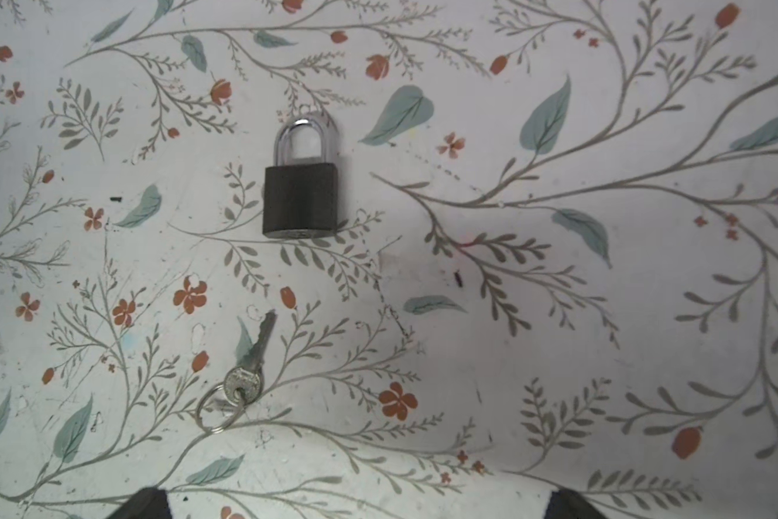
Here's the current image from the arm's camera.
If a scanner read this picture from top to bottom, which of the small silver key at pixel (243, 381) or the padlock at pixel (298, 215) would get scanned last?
the small silver key
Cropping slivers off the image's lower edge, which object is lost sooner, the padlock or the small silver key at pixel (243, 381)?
the small silver key
